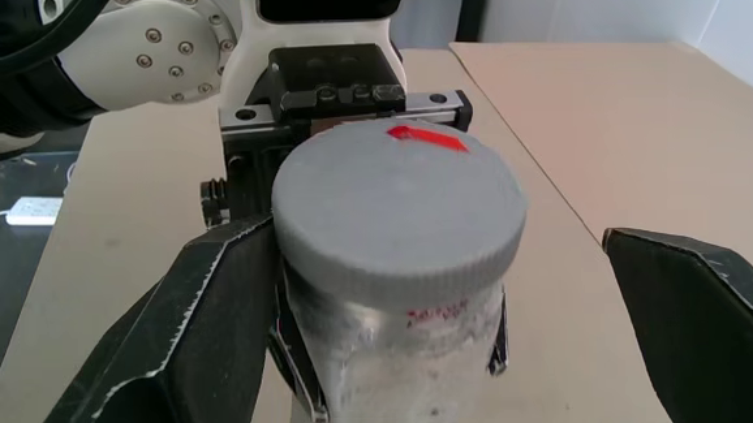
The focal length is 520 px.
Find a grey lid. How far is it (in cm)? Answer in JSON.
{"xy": [392, 224], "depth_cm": 9.3}
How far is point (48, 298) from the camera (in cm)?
32.0
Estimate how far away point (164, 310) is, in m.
0.063
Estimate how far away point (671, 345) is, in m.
0.079
